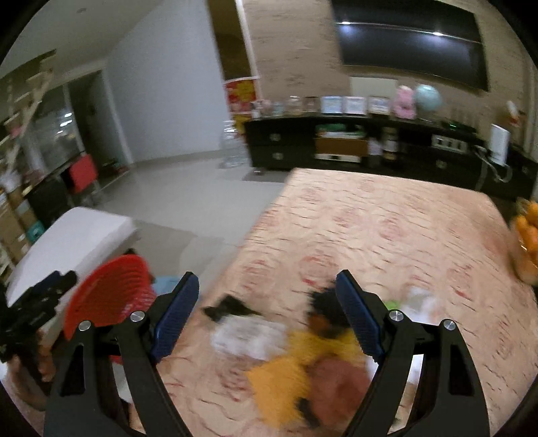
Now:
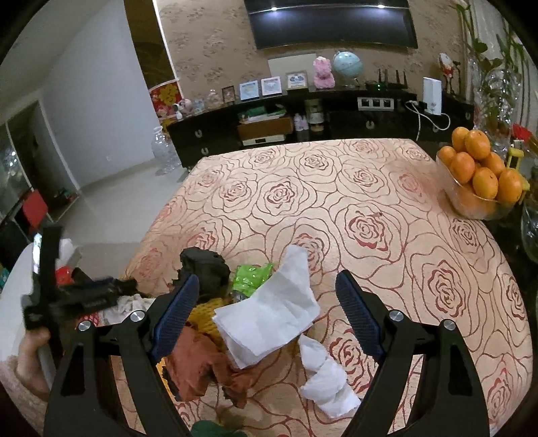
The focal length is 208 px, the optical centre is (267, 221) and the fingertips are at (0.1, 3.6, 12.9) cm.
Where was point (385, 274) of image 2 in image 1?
[470, 320]
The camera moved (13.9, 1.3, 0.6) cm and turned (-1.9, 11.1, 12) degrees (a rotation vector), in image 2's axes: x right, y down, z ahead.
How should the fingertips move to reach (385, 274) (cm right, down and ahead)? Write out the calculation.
In image 1: (470, 320)
Lens distortion: too large to triangulate
Depth by eye ≈ 21.4 cm
Right of the camera ≈ 14.2 cm
Down from the camera ≈ 6.3 cm
From the fingertips = (right, down, depth) - fingertips = (14.2, 6.3, 21.4) - (0.1, 3.6, 12.9) = (14.1, 2.7, 8.5) cm
If I closed now, would that point be between the fingertips? no
